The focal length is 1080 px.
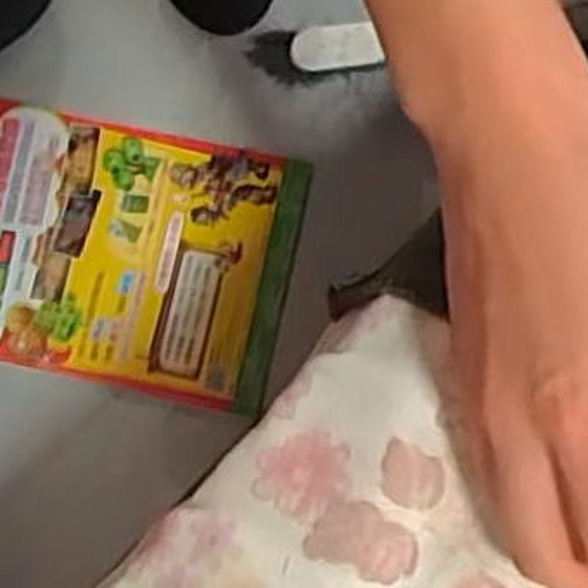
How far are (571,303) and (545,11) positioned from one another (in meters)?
0.084

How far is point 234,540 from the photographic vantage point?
1.263 ft

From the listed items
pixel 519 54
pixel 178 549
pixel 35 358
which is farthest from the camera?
pixel 35 358

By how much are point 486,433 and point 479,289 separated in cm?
4.4

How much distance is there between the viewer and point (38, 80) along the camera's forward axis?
0.866 metres

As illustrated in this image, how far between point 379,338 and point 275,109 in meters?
0.496

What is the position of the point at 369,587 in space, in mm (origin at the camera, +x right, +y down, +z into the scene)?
(25, 97, 371)

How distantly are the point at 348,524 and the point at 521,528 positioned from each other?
0.063 metres

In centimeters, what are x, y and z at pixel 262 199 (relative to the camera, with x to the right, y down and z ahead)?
(-2.6, -7.5, 85.6)

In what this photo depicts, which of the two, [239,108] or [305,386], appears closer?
[305,386]

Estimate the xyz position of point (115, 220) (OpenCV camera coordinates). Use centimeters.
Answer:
(-14.2, -5.9, 85.0)

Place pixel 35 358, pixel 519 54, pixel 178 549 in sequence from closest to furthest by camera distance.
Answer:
1. pixel 519 54
2. pixel 178 549
3. pixel 35 358

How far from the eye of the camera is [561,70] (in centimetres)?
31.4

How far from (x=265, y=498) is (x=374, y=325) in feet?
0.250

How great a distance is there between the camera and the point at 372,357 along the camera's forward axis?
405 millimetres

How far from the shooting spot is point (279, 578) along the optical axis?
37.8cm

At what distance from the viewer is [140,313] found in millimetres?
832

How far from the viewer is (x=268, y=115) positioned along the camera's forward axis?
0.871 metres

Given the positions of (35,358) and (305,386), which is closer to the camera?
(305,386)

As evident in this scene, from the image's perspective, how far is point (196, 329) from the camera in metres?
0.834

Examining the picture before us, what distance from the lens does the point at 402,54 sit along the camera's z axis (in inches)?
13.03

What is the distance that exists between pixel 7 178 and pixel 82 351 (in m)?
0.155

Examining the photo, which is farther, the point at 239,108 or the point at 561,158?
the point at 239,108
